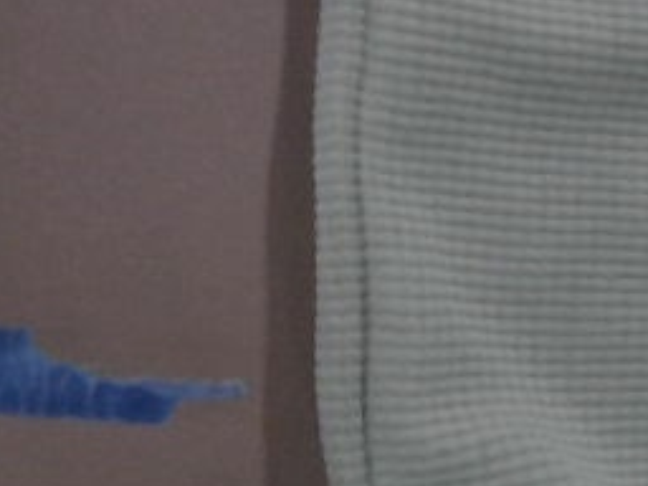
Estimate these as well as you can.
Estimate the distance between the camera and the point at (x=563, y=287). Looks like 153 millimeters.
How far does the point at (x=456, y=411) lie from the point of view of this shot? Roughly 148 millimeters from the viewpoint.
How far back from the lens is the point at (x=449, y=325)? The camera is 150 millimeters from the point at (x=449, y=325).
How far apart, point to point, are the point at (x=563, y=287) and the point at (x=284, y=216)? That's roughly 38 millimeters.
Report the depth value at the point at (x=639, y=13). I'd say 153 millimeters.
Estimate the camera's range to the point at (x=211, y=84). Roughly 148 millimeters.
Please tell me the depth of the point at (x=284, y=216) as seen from the camera. About 150 millimeters from the camera.
